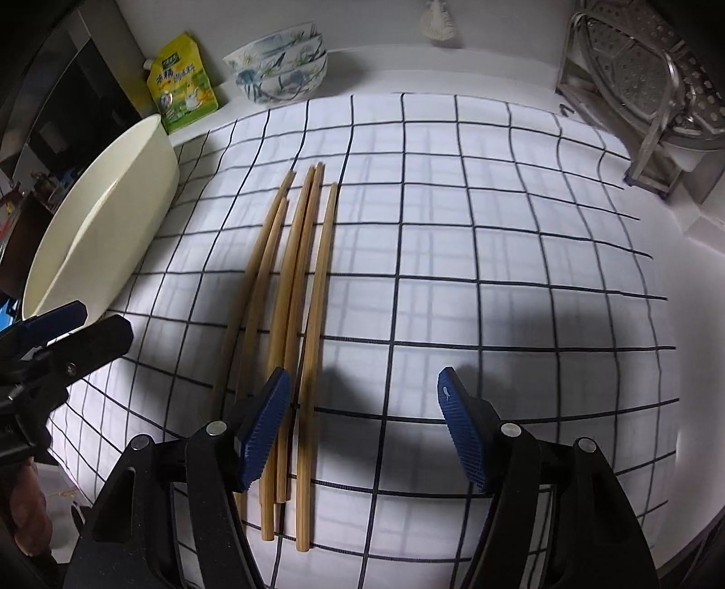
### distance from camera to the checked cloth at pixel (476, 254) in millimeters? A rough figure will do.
155 mm

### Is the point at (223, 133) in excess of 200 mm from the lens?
yes

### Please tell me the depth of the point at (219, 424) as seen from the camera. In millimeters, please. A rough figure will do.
74 mm

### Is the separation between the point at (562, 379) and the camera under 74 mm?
no

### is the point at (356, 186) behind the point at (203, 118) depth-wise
no

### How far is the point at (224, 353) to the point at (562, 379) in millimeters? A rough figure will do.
195 mm

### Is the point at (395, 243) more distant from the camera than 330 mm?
no

